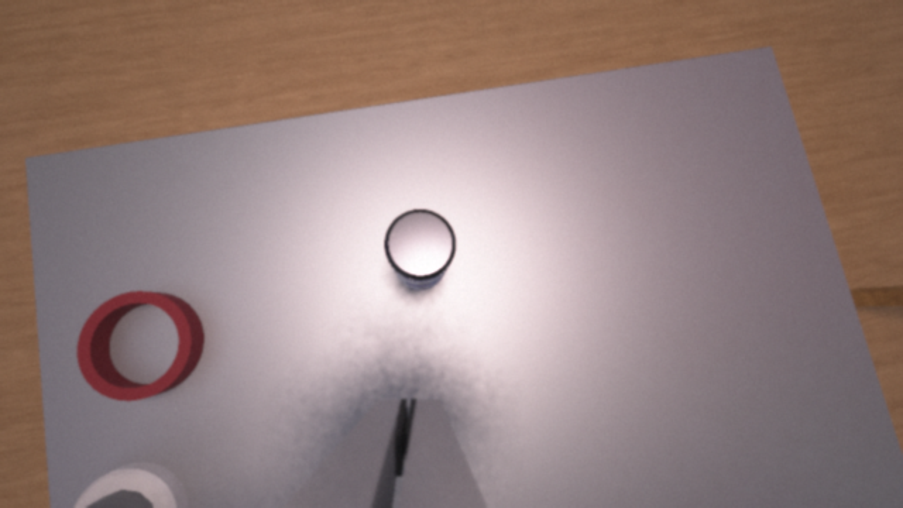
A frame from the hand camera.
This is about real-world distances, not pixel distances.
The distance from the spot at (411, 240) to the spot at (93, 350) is 0.32 meters.
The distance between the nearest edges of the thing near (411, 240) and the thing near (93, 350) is 0.19 meters.
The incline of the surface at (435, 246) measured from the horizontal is 0 deg.
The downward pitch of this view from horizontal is 81 deg.
